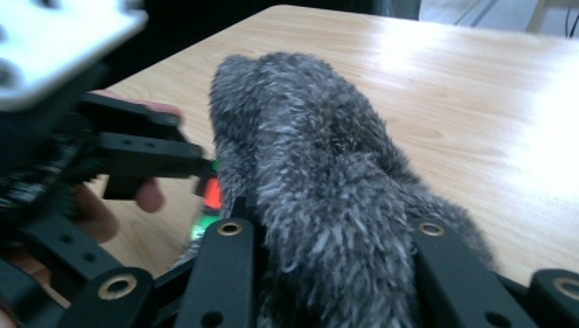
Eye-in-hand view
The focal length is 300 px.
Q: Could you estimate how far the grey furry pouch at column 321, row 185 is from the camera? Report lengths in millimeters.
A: About 79 mm.
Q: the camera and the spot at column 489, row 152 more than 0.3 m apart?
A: No.
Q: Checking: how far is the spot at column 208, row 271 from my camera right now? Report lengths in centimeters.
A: About 6.0 cm.
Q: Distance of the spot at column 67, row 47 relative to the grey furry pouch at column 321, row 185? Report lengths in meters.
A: About 0.075 m.
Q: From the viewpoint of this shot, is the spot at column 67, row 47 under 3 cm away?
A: No.
